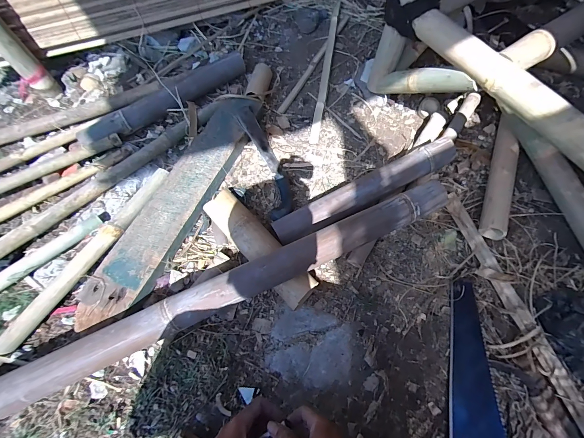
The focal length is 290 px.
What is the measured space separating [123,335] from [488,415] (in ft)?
2.307

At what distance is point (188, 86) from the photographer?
898mm

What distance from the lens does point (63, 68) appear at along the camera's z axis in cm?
100.5

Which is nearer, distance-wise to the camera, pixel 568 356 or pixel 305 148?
pixel 568 356

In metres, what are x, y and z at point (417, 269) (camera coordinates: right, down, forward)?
(0.303, 0.121, 0.702)

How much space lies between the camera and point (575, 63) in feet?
2.964

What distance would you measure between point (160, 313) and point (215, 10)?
3.384 ft

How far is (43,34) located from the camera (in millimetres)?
899

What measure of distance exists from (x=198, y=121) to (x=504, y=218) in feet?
2.753

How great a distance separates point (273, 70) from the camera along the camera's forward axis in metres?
1.008

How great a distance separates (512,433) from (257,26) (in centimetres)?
138.6

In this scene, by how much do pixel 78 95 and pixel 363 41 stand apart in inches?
39.51

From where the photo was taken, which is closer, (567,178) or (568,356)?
(568,356)

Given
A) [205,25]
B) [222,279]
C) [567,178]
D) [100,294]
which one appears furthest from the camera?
[205,25]

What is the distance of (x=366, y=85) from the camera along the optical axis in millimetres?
932

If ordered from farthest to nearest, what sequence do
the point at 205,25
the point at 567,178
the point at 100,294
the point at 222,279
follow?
the point at 205,25
the point at 567,178
the point at 100,294
the point at 222,279

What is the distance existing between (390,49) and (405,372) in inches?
30.93

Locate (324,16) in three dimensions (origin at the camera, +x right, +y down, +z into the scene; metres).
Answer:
(0.122, -0.760, 1.097)

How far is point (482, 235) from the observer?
0.715 metres

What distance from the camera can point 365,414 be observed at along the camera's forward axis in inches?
22.64

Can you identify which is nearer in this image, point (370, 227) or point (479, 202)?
point (370, 227)

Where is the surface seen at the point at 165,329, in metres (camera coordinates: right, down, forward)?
(-0.226, 0.198, 0.521)

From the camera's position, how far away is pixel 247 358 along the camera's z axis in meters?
0.630
